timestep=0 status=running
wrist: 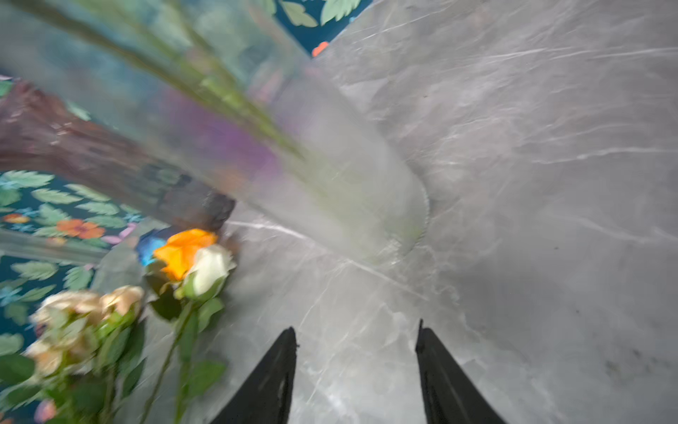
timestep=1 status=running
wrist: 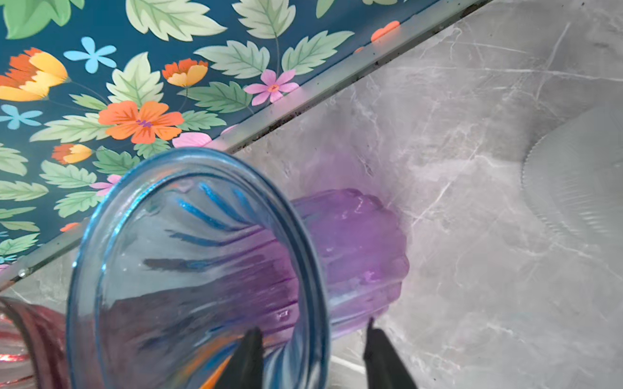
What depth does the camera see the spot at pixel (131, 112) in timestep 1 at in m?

I'd estimate 0.300 meters.

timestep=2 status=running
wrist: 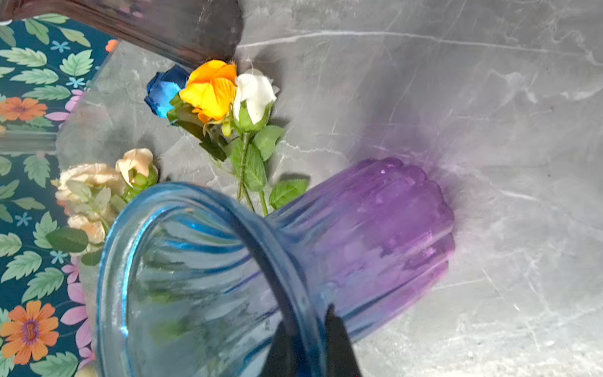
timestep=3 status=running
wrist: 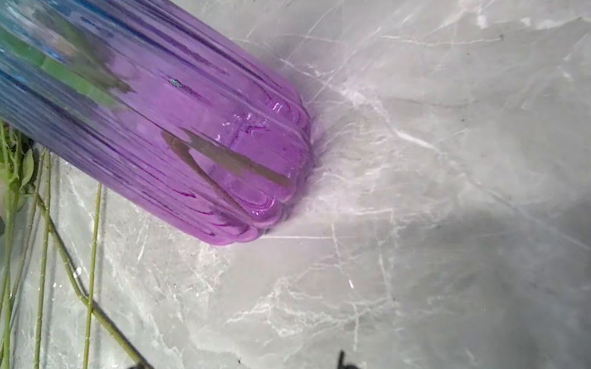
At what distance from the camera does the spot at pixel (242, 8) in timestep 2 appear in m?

0.382 meters, roughly.

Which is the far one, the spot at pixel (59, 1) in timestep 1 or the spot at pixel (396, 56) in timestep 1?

The more distant is the spot at pixel (396, 56) in timestep 1.

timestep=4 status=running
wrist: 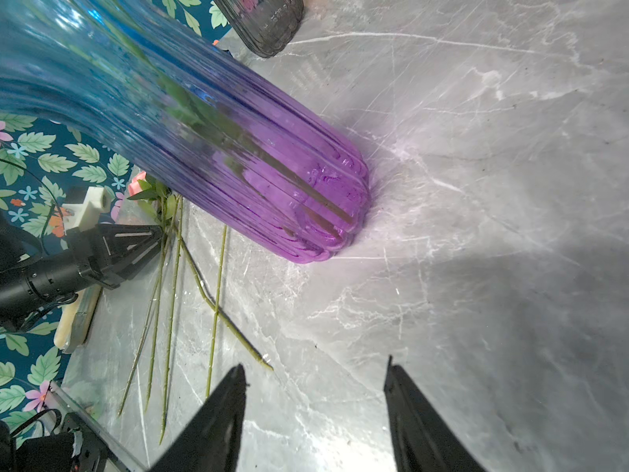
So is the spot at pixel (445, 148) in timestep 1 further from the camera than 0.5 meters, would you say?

no

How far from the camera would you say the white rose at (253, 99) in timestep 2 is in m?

Estimated at 0.334 meters.

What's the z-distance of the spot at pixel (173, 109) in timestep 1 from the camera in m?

0.318 meters.

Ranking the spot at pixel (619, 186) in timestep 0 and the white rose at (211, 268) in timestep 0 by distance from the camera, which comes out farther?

The white rose at (211, 268) in timestep 0, by depth.

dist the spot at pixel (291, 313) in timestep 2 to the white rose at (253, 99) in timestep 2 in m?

About 0.282 meters.

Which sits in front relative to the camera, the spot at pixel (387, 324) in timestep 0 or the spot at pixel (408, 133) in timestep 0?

The spot at pixel (387, 324) in timestep 0 is in front.

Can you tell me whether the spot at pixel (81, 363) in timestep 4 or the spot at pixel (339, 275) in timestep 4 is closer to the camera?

The spot at pixel (339, 275) in timestep 4 is nearer the lens.

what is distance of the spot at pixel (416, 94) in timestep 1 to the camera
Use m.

It's about 0.295 meters away.

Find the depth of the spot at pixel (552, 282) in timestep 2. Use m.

It's roughly 0.233 meters from the lens.

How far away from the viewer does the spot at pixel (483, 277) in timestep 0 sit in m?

About 0.153 meters.

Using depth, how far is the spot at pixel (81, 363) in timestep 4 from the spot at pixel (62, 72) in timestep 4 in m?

Close to 0.620 meters.

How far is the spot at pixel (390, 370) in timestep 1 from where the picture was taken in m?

The camera is 0.079 meters from the spot at pixel (390, 370) in timestep 1.

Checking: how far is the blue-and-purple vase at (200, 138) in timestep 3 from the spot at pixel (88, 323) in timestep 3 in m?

0.217 meters or so.

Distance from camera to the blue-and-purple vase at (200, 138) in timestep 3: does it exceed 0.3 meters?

no

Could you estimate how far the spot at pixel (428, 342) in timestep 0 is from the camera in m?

Estimated at 0.083 meters.

